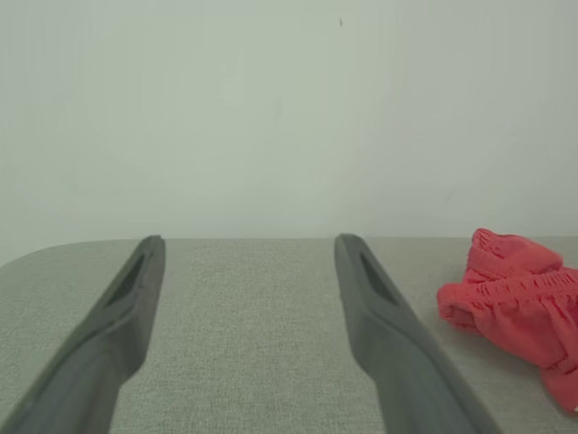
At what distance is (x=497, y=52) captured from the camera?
616 millimetres

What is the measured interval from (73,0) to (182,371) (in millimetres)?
524

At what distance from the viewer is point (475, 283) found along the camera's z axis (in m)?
0.344

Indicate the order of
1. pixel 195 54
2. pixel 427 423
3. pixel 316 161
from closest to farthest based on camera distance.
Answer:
pixel 427 423
pixel 195 54
pixel 316 161

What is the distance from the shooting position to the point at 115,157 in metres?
0.622

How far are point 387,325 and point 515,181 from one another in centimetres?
68.6

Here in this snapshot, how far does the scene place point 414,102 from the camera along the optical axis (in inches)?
24.79

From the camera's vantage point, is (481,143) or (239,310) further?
(481,143)

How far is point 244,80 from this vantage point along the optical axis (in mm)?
601

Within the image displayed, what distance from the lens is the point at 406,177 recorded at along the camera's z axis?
66.8 cm

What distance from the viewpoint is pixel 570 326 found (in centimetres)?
27.7

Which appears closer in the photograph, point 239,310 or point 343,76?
point 239,310

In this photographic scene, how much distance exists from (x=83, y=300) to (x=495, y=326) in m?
0.340

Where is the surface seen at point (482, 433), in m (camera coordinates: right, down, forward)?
(0.029, 0.033, 0.065)

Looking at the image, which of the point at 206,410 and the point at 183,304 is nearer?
the point at 206,410

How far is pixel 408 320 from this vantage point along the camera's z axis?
3.36 inches

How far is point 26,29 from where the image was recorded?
1.819 feet

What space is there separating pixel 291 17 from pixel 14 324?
0.496 meters

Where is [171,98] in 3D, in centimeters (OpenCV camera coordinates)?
(-16.8, -17.0, 60.1)

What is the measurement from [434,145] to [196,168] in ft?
1.163

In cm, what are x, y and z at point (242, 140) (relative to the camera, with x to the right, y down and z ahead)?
(-7.0, -11.3, 62.9)

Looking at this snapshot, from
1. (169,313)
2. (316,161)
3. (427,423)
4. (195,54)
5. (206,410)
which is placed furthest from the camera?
(316,161)

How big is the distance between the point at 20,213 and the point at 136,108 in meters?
0.262
